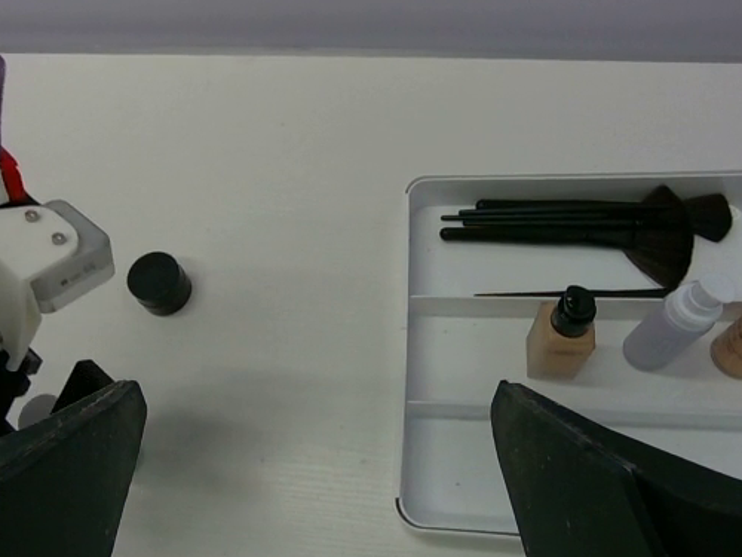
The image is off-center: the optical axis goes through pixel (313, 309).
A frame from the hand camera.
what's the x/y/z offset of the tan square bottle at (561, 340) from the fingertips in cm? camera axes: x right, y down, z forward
(15.4, -0.1, 21.3)

